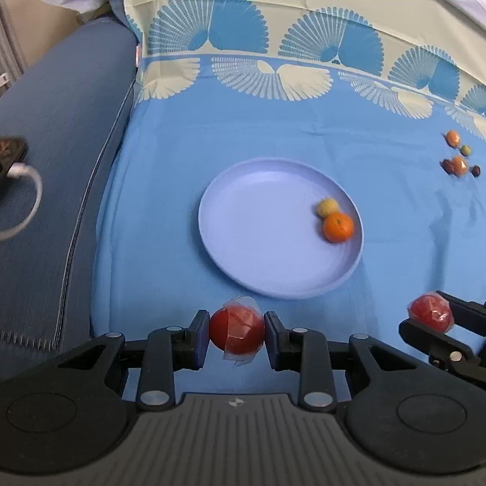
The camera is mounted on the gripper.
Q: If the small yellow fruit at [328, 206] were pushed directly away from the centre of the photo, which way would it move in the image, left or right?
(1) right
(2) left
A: (1) right
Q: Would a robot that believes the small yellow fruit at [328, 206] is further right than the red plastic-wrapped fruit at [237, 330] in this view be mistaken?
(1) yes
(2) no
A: (2) no
